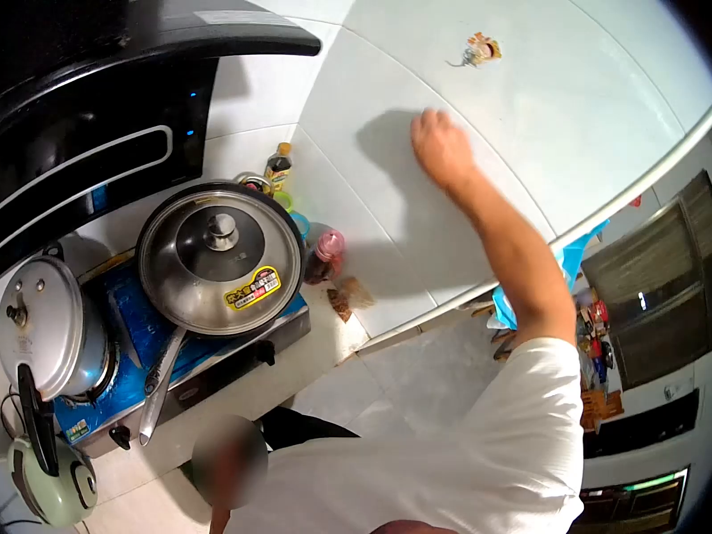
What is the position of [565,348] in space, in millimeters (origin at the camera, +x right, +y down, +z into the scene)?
(232, 86, 225)

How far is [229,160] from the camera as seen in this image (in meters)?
0.62

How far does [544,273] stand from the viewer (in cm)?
27.3

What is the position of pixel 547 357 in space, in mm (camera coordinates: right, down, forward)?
(201, 91, 222)

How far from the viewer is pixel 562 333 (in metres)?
0.25

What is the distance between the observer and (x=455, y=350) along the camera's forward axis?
5.910 ft

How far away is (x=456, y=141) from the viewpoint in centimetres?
34.1

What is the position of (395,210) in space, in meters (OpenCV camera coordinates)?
(0.082, -0.116, 0.554)

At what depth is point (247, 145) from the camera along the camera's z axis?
613mm

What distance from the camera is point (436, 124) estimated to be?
1.124ft

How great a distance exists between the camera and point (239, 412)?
54.9 cm

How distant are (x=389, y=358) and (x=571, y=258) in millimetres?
1381

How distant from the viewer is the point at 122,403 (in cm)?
34.2
